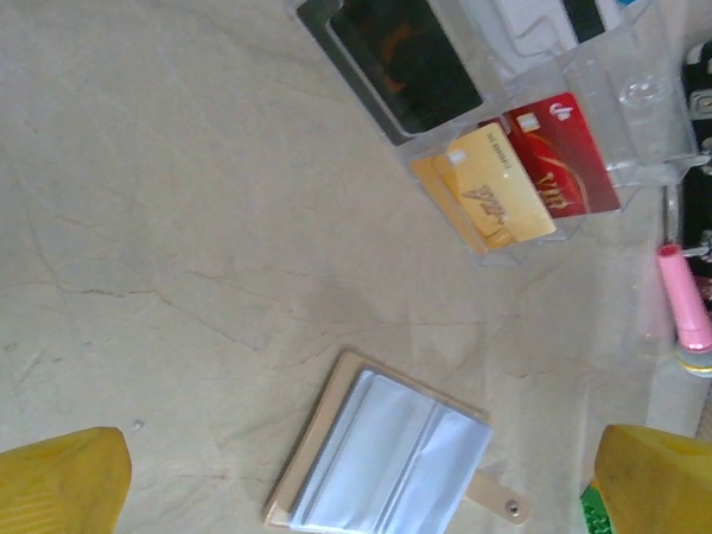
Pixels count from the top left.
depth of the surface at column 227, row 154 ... 213 millimetres.
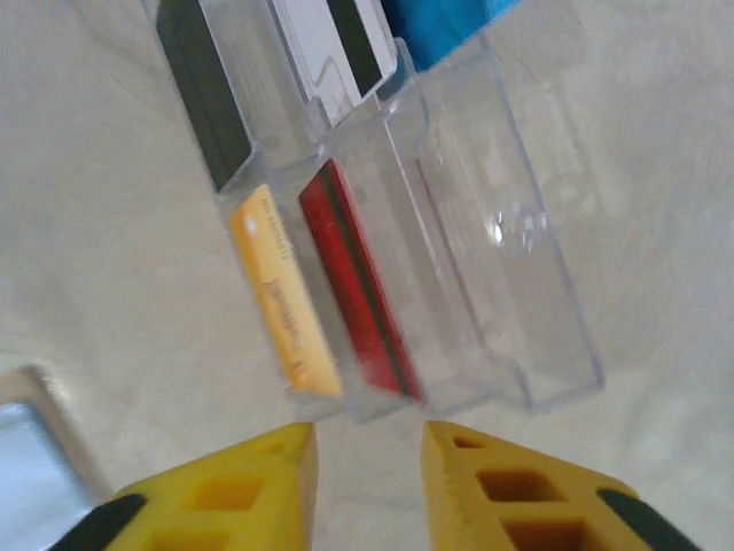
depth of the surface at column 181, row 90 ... 211 millimetres.
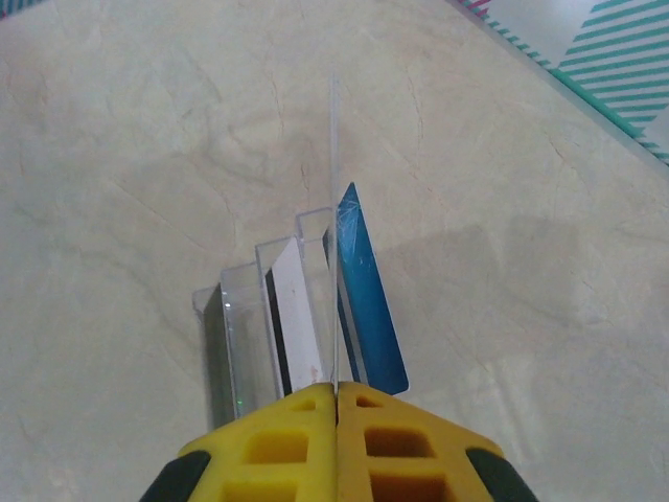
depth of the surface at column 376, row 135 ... 324 millimetres.
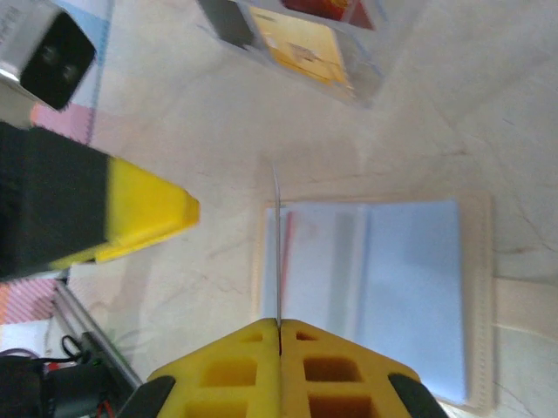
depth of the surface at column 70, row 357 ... 498 millimetres.
